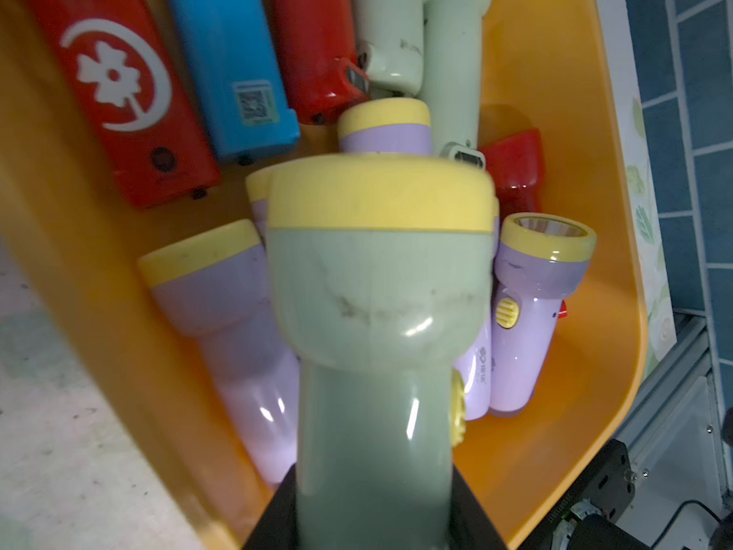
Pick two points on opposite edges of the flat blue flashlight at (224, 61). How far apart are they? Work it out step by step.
Physical size: about 3.3 cm
Edge pixels: (190, 72), (273, 48)
Size in the image = sqrt((273 - 190)^2 + (72 - 48)^2) = 86 px
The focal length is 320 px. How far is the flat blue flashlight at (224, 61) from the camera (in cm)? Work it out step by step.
Depth = focal length * physical size / size in the image = 320 * 3.3 / 86 = 12.3 cm
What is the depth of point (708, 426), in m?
0.432
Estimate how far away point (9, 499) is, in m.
0.130
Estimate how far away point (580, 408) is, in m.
0.209
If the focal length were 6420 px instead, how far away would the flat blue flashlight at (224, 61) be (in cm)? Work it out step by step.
Depth = focal length * physical size / size in the image = 6420 * 3.3 / 86 = 246.3 cm
